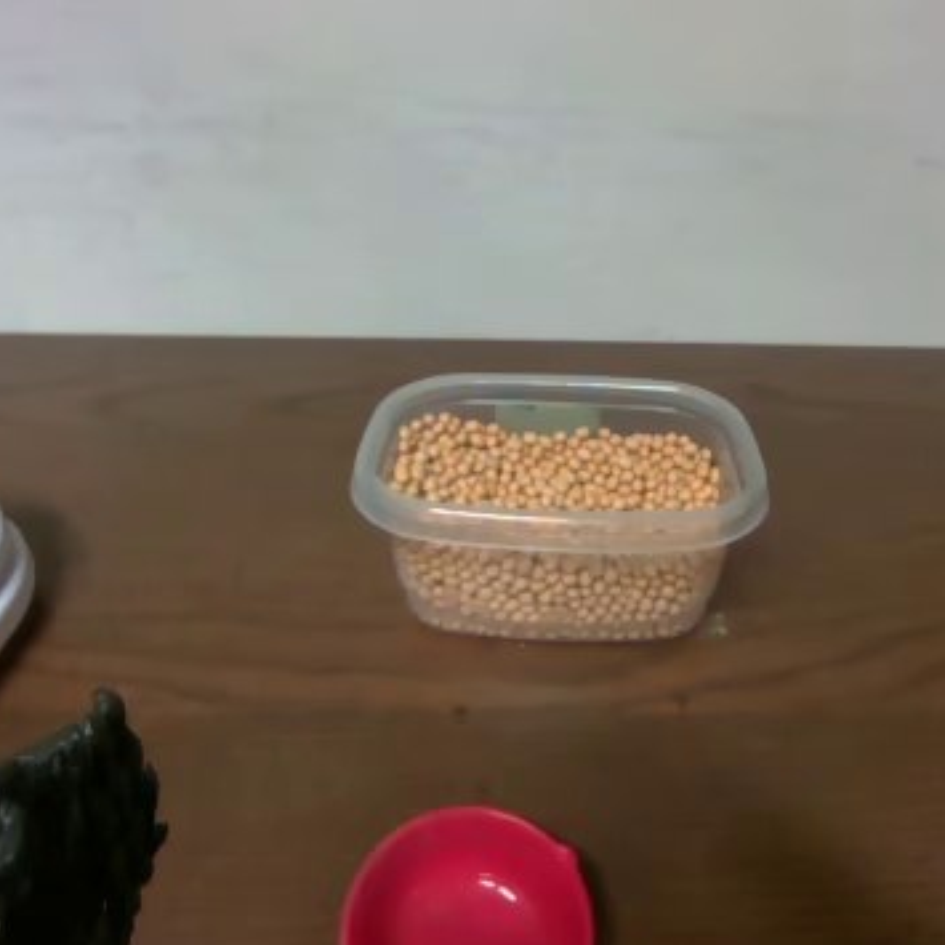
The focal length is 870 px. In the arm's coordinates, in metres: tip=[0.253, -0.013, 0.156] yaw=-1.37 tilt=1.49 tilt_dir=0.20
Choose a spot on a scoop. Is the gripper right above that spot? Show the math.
Scoop: at (469, 887)
Going straight down, the gripper lands: below the picture
Gap right in the picture ~ -0.023 m
Gap up in the picture ~ 0.086 m
Picture right, in the arm's axes = (cos(yaw), sin(yaw)) = (cos(-1.37), sin(-1.37)) = (0.199, -0.980)
Picture up, in the arm's axes = (-sin(yaw), cos(yaw)) = (0.980, 0.199)
Move = gap right * picture right + gap up * picture up = -0.023 * (0.199, -0.980) + 0.086 * (0.980, 0.199) = (0.080, 0.040) m
New position = tip + move = (0.253, -0.013) + (0.080, 0.040) = (0.333, 0.027) m
Length of the move = sqrt(0.080**2 + 0.040**2) = 0.089 m
Lined up (within 0.02 m)? 0.089 >= 0.02, so no
